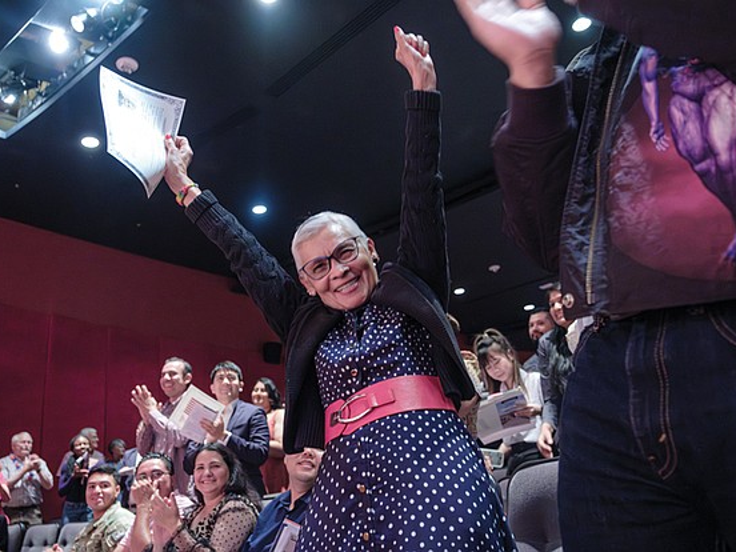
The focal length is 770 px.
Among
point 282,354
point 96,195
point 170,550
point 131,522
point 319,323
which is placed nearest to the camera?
point 319,323

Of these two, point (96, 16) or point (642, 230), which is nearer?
point (642, 230)

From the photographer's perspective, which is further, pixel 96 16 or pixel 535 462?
pixel 96 16

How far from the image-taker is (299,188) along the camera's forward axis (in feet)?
22.7

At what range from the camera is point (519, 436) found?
144 inches

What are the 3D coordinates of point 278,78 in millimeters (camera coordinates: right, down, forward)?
(-625, -1373, 5312)

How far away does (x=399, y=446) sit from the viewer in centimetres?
129

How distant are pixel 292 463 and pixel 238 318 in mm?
6508

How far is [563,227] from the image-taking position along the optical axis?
821 millimetres

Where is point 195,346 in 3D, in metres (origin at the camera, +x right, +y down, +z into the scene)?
(-1.94, 0.79, 8.59)

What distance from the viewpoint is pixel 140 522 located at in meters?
3.06

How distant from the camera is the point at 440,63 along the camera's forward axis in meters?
5.25

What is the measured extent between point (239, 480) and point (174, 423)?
1.50 feet

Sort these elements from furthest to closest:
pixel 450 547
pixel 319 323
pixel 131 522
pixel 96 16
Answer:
pixel 96 16
pixel 131 522
pixel 319 323
pixel 450 547

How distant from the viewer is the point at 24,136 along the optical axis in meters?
5.96

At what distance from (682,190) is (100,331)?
7.74m

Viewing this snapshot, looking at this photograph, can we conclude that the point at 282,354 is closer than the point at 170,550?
No

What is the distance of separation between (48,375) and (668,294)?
294 inches

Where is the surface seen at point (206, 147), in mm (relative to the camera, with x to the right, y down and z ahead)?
(-1308, -1038, 6169)

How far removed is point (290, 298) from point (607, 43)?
0.95m

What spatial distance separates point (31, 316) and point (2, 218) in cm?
102

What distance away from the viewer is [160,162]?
6.23 ft

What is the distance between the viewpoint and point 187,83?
535 centimetres
